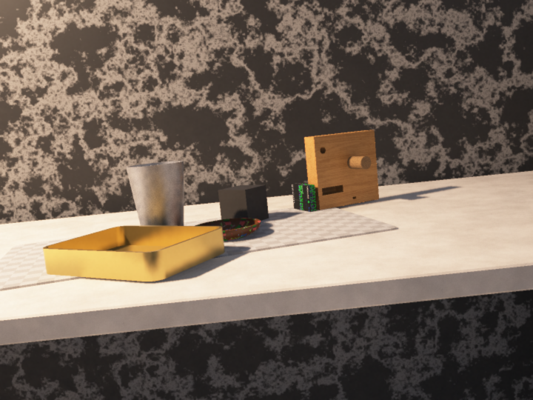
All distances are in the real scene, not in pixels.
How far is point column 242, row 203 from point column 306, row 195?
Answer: 129 mm
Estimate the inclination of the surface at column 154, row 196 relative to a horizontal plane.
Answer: 84°
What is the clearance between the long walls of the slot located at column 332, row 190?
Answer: 13 mm
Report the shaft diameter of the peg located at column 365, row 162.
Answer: 23 mm
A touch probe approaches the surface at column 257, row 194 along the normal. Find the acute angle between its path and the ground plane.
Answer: 0°
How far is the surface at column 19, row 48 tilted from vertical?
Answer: 0°
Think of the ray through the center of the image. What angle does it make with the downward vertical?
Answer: 82°
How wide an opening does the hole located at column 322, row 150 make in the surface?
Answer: 12 mm
